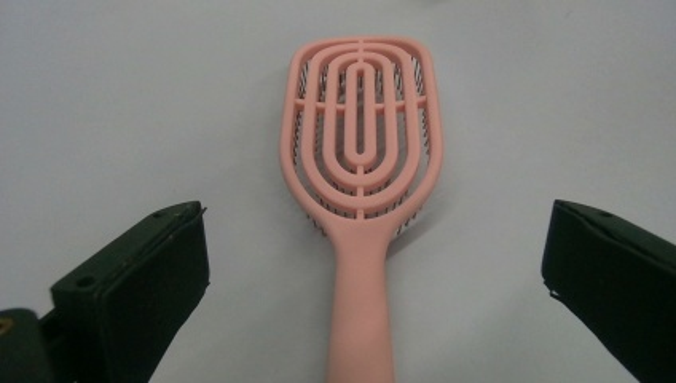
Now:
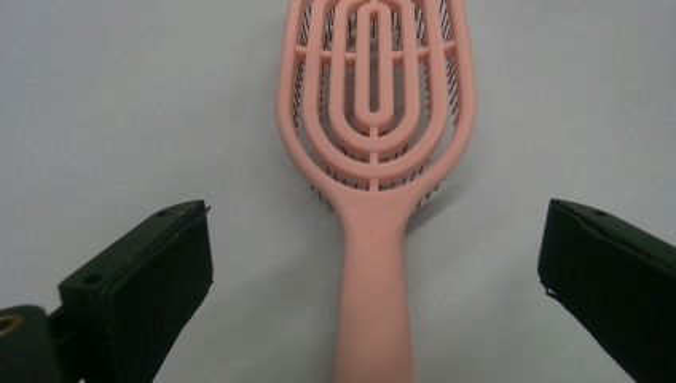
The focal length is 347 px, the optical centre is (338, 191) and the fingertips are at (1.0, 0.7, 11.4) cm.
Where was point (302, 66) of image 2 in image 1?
[300, 113]
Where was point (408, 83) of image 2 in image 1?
[389, 130]
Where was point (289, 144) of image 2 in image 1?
[289, 180]
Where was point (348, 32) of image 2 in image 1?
[339, 85]
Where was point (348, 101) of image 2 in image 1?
[338, 143]
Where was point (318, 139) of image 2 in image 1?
[313, 176]
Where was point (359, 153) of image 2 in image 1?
[348, 188]
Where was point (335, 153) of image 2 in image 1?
[327, 188]
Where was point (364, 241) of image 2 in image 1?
[352, 261]
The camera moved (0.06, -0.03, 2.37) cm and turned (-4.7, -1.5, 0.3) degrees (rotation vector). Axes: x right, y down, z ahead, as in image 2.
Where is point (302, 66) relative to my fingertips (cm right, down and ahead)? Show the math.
Match in image 1: (300, 113)
Lens distortion: small
Without the rotation = (300, 113) rotated by (4.7, 1.5, -0.3) degrees = (308, 83)
Disparity in y = 83 - 66 = 17 px
Pixels from centre = 83 - 191 = -108 px
Depth = (focal length × move down - pixels from centre × move ahead) / disparity = (347 × (-0.03) - (-108) × 2.37) / 17 = (-10.41 - (-255.96)) / 17 = 245.55 / 17 = 14.4 cm
Right of the camera = (x - centre x) × depth / focal length = (302 - 338) × 14.4 / 347 = -1.5 cm
Down from the camera = (y - centre y) × depth / focal length = (66 - 191) × 14.4 / 347 = -5.2 cm
Offset = (right, down, depth) - fingertips = (-1.5, -5.2, 14.4) - (1.0, 0.7, 11.4) = (-2.5, -5.9, 3.0) cm
Between the fingers? no
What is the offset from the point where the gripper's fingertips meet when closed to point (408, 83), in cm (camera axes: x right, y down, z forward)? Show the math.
Match in image 1: (389, 130)
Lens distortion: small
Without the rotation = (389, 130) rotated by (4.7, 1.5, -0.3) degrees = (399, 100)
Disparity in y = 100 - 83 = 17 px
Pixels from centre = 100 - 191 = -91 px
Depth = (focal length × move down - pixels from centre × move ahead) / disparity = (347 × (-0.03) - (-91) × 2.37) / 17 = (-10.41 - (-215.67)) / 17 = 205.26 / 17 = 12.1 cm
Right of the camera = (x - centre x) × depth / focal length = (408 - 338) × 12.1 / 347 = 2.4 cm
Down from the camera = (y - centre y) × depth / focal length = (83 - 191) × 12.1 / 347 = -3.8 cm
Offset = (right, down, depth) - fingertips = (2.4, -3.8, 12.1) - (1.0, 0.7, 11.4) = (1.4, -4.5, 0.7) cm
Between the fingers? no
